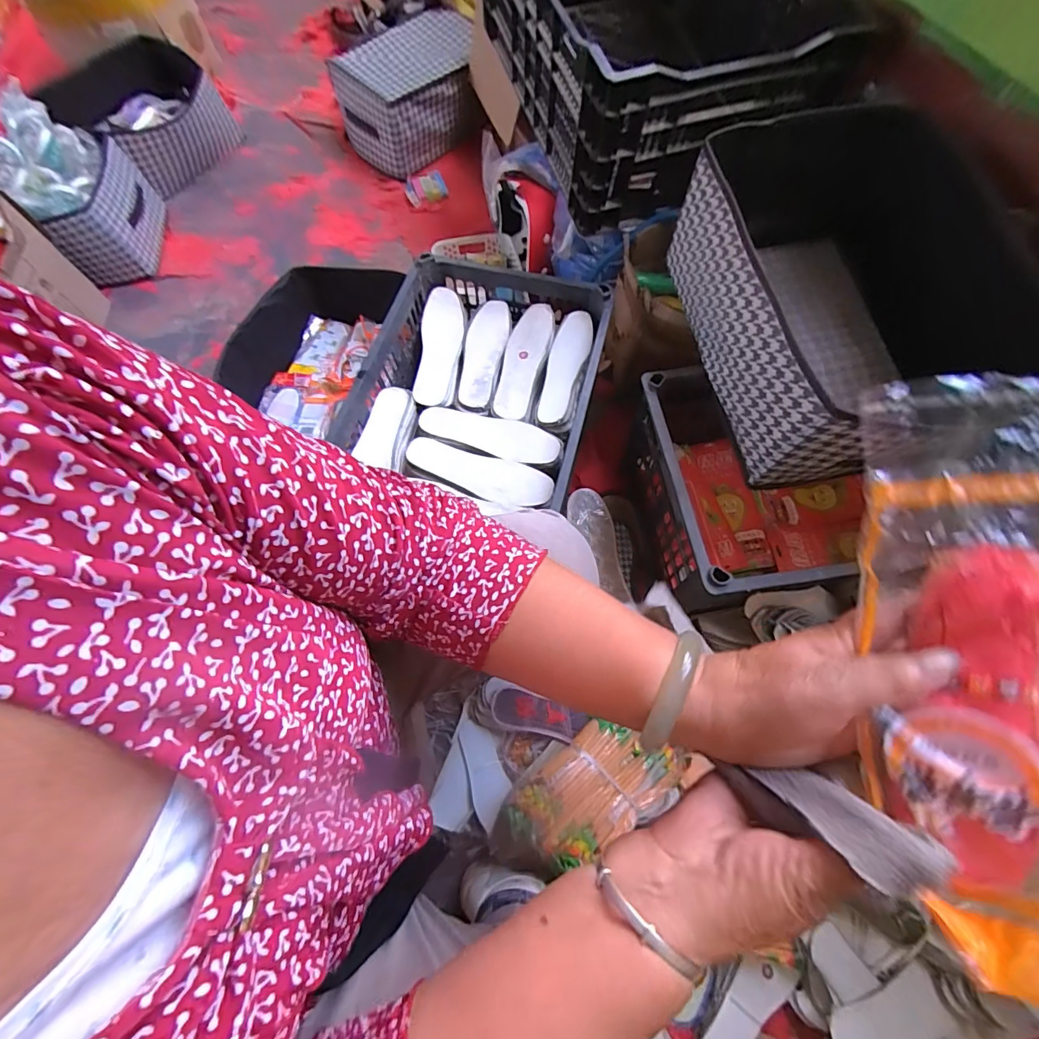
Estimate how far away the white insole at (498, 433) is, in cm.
70.2
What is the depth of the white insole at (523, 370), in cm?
75.8
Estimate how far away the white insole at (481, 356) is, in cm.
76.3
